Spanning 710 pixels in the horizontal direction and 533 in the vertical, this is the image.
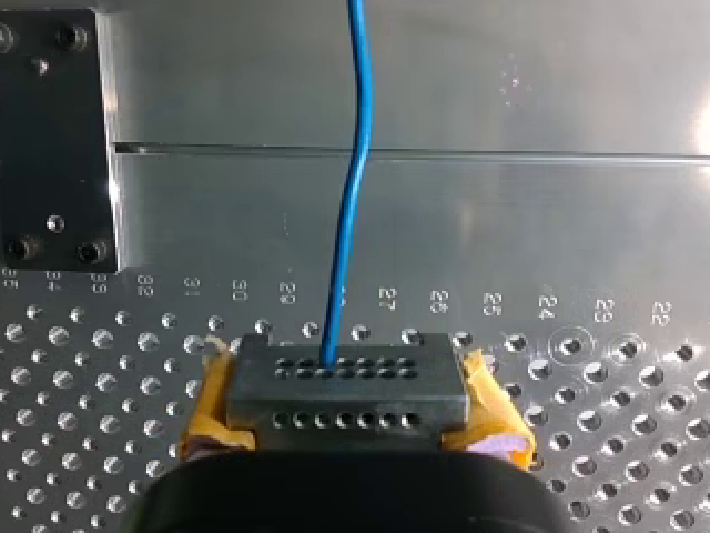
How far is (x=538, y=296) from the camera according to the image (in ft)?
0.830

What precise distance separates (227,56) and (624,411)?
0.658ft

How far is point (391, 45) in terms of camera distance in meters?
0.237

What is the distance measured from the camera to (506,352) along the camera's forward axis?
260mm

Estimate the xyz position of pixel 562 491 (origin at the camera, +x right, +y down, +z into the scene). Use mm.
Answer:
(84, 91, 271)

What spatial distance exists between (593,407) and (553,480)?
0.038 m

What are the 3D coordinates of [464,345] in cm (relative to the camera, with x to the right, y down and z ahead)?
(4.3, 3.1, 26.2)

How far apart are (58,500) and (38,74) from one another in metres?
0.189

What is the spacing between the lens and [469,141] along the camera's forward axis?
0.794 ft

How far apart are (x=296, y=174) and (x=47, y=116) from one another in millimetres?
98

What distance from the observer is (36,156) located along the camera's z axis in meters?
0.260

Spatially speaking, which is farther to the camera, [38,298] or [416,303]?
[38,298]

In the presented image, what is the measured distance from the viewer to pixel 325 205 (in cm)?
25.4

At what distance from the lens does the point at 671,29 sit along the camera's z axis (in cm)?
22.6

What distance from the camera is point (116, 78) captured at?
252 mm

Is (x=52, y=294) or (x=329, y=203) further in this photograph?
(x=52, y=294)

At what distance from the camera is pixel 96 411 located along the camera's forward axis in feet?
0.951

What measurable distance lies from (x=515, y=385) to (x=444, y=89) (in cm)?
11.6

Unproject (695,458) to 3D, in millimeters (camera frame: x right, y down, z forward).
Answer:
(131, 74, 261)

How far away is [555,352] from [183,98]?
0.171m

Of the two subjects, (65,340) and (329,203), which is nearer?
(329,203)
